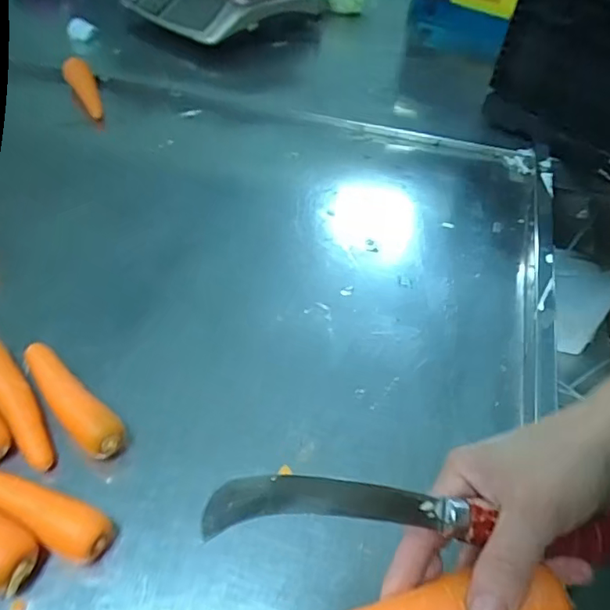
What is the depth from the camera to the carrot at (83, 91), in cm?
100.3
